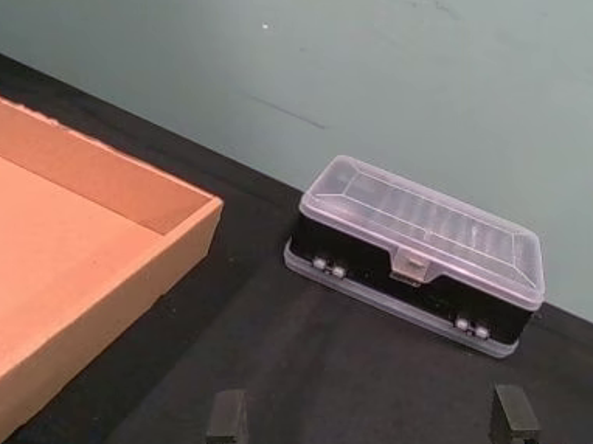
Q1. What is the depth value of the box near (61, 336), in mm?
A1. 230 mm

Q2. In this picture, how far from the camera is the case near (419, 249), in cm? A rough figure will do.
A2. 36 cm

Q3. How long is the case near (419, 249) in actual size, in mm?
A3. 151 mm

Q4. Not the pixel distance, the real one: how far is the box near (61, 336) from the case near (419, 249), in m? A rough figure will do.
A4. 0.20 m

